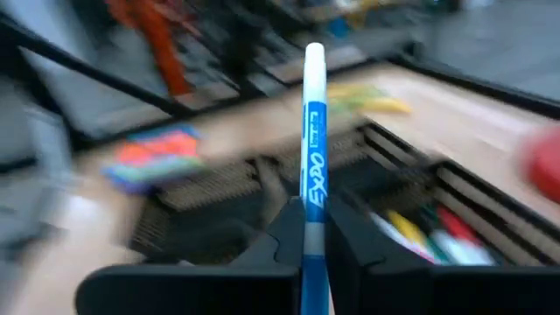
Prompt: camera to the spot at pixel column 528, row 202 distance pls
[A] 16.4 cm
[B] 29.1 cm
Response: B

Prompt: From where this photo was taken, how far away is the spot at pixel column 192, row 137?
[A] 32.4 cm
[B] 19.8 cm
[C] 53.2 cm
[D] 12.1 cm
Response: C

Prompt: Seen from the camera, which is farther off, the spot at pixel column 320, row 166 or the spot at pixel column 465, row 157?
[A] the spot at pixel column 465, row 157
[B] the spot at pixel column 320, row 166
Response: A

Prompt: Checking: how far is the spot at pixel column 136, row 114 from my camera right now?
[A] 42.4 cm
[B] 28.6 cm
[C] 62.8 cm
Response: C

